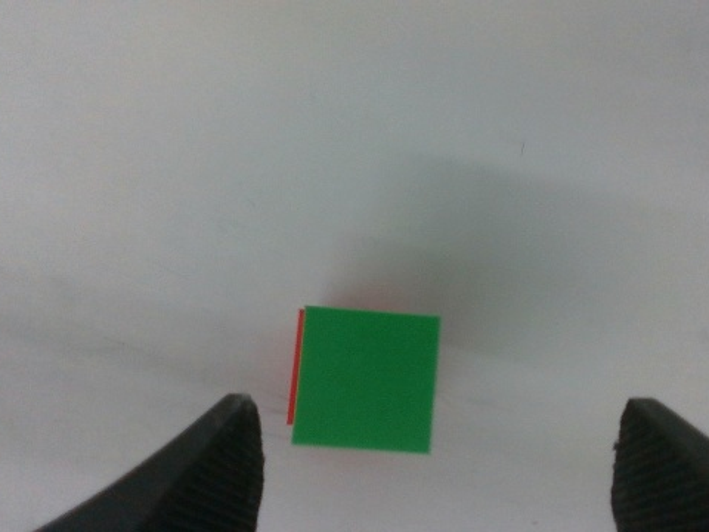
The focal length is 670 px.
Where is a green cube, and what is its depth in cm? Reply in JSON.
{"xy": [368, 355], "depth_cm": 24.0}
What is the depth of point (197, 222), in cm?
34.3
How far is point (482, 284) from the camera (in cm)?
34.6
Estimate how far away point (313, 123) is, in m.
0.355
